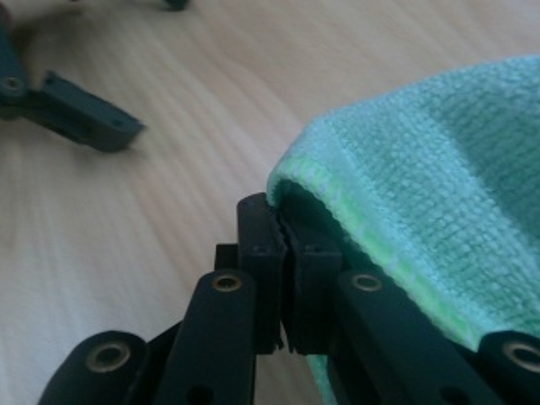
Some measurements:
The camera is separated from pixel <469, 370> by five centimetres.
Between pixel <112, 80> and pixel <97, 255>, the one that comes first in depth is pixel <97, 255>.
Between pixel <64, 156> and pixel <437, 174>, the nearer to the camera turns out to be pixel <437, 174>.
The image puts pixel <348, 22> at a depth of nineteen centimetres.
